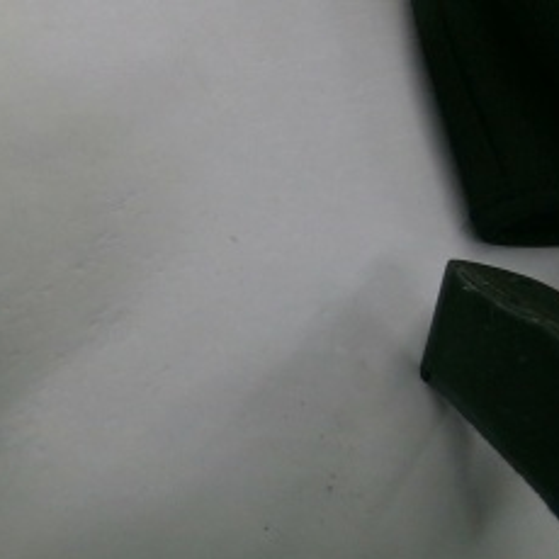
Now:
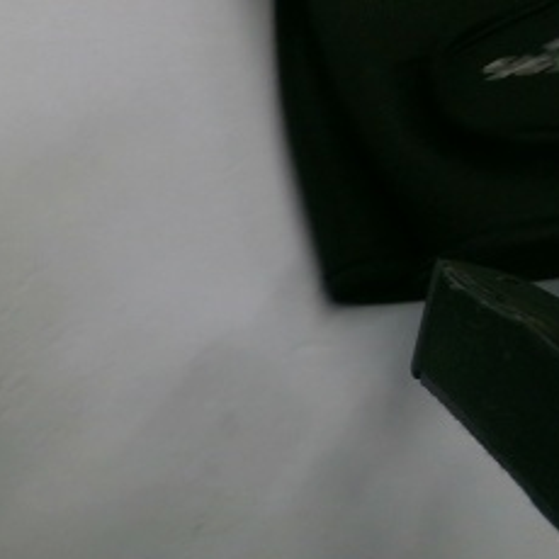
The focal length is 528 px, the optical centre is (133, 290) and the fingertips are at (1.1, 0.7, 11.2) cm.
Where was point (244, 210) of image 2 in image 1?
[370, 135]
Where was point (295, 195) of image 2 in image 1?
[429, 121]
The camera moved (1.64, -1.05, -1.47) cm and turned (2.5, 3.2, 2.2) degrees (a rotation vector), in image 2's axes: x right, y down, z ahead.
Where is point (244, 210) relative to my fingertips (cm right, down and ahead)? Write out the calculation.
In image 1: (370, 135)
Lens distortion: small
Without the rotation = (370, 135) rotated by (-2.5, -3.2, -2.2) degrees = (327, 155)
Disparity in x = 327 - 244 = 83 px
Pixels from centre = 327 - 133 = 194 px
Depth = (focal length * move right - pixels from centre * move ahead) / disparity = (528 * 1.64 - 194 * (-1.47)) / 83 = (865.92 - (-285.18)) / 83 = 1151.1 / 83 = 13.9 cm
Right of the camera = (x - centre x) * depth / focal length = (244 - 133) * 13.9 / 528 = 2.9 cm
Down from the camera = (y - centre y) * depth / focal length = (210 - 290) * 13.9 / 528 = -2.1 cm
Offset = (right, down, depth) - fingertips = (2.9, -2.1, 13.9) - (1.1, 0.7, 11.2) = (1.8, -2.8, 2.7) cm
Between the fingers? no
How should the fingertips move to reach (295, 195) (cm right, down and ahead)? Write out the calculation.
In image 1: (429, 121)
Lens distortion: small
Without the rotation = (429, 121) rotated by (-2.5, -3.2, -2.2) degrees = (382, 140)
Disparity in x = 382 - 295 = 87 px
Pixels from centre = 382 - 133 = 249 px
Depth = (focal length * move right - pixels from centre * move ahead) / disparity = (528 * 1.64 - 249 * (-1.47)) / 87 = (865.92 - (-366.03)) / 87 = 1231.95 / 87 = 14.2 cm
Right of the camera = (x - centre x) * depth / focal length = (295 - 133) * 14.2 / 528 = 4.4 cm
Down from the camera = (y - centre y) * depth / focal length = (195 - 290) * 14.2 / 528 = -2.6 cm
Offset = (right, down, depth) - fingertips = (4.4, -2.6, 14.2) - (1.1, 0.7, 11.2) = (3.3, -3.3, 3.0) cm
Between the fingers? no
